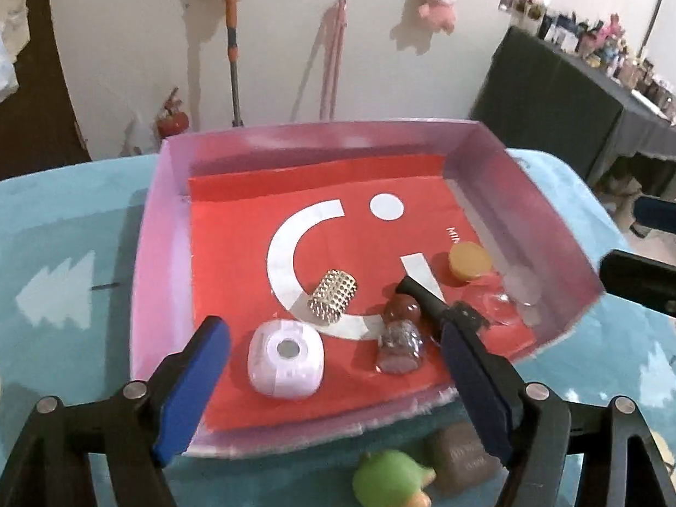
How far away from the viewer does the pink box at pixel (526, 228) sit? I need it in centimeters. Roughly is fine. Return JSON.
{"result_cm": 28}

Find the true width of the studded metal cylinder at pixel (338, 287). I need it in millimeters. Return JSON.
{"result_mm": 24}

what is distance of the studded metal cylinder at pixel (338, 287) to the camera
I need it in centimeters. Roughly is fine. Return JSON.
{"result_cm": 23}

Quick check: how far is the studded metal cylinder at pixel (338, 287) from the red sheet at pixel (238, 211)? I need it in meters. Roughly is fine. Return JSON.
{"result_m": 0.12}

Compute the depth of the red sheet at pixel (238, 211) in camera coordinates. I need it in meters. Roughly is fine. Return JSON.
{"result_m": 0.29}

